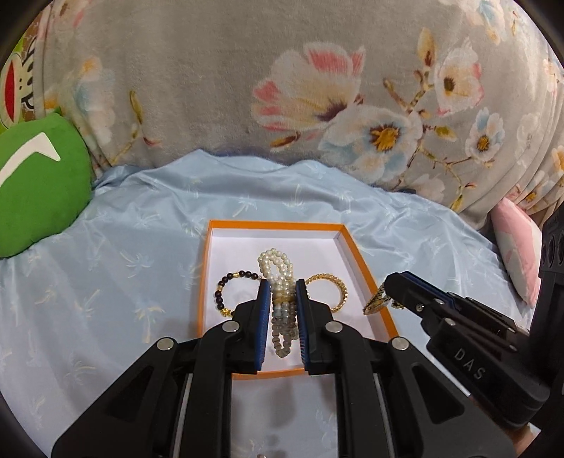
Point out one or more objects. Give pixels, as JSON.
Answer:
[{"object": "pearl strand", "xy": [279, 278]}]

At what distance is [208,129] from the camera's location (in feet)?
1.140

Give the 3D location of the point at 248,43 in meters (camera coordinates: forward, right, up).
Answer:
(0.234, -0.051, 0.279)

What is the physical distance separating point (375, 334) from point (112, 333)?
0.989 feet

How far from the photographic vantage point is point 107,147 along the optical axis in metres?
0.320

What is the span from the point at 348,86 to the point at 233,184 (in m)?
0.260

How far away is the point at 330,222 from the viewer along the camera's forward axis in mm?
353

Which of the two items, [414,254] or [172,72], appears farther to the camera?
[414,254]

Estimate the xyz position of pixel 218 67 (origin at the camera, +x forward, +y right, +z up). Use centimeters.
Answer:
(26.1, -10.0, 25.4)

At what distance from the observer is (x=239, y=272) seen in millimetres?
261

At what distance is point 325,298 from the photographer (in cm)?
25.7

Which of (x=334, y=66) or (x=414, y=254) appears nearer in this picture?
(x=334, y=66)

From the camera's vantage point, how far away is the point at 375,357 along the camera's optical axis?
6.4cm

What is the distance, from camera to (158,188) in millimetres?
330

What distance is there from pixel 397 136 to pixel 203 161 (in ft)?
1.236

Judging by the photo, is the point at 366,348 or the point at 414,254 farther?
the point at 414,254

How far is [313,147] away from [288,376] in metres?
0.377

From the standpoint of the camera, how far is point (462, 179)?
42.4cm
